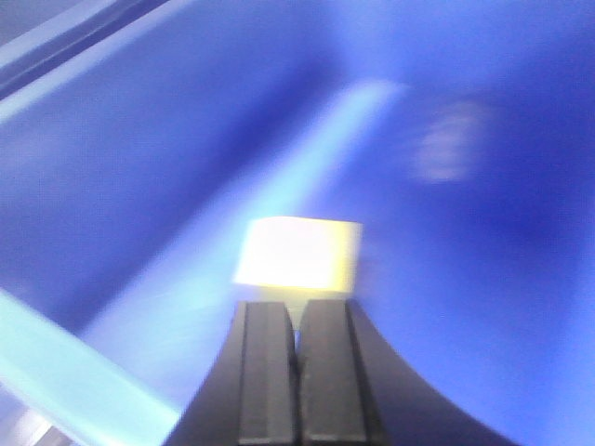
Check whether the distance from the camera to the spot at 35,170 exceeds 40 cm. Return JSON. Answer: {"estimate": false}
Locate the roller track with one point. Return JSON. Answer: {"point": null}
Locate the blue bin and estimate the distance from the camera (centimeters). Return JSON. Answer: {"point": [483, 280], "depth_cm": 34.6}
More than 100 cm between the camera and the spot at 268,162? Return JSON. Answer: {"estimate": false}
